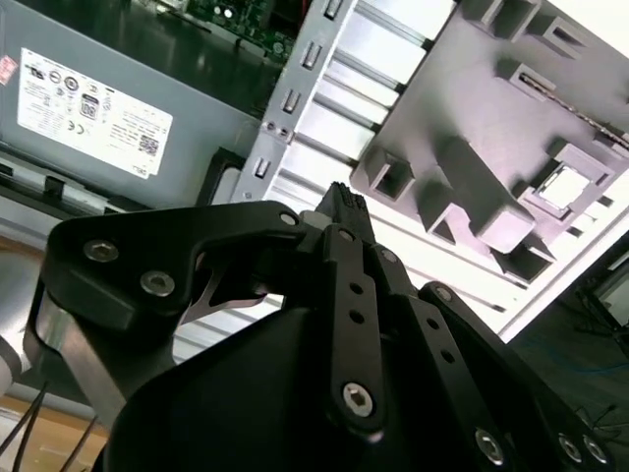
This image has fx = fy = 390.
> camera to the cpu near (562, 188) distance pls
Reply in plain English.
The cpu near (562, 188) sits about 35.5 centimetres away.
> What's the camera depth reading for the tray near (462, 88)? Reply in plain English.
Roughly 32.9 centimetres from the viewpoint.
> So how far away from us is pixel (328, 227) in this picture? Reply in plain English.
Somewhere near 12.3 centimetres.
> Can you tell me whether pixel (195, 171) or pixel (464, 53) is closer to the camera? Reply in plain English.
Pixel (195, 171) is closer.
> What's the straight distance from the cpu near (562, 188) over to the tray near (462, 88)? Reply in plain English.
They're about 13.4 centimetres apart.
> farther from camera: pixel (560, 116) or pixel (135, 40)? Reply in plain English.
Pixel (560, 116) is farther.
